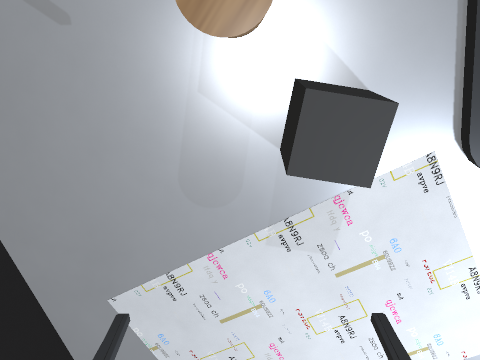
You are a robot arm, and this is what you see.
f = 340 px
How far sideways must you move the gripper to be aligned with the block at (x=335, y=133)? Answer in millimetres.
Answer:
48 mm right.
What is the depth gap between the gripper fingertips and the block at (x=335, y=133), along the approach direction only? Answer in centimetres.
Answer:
Approx. 7.7 cm.
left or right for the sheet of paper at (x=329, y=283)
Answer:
Right.
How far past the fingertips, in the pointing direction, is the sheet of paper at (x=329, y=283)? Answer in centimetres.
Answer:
Approx. 12.7 cm.
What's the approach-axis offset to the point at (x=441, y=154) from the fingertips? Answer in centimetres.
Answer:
Approx. 12.6 cm.
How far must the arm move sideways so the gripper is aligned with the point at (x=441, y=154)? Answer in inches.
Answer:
5.5 in right.
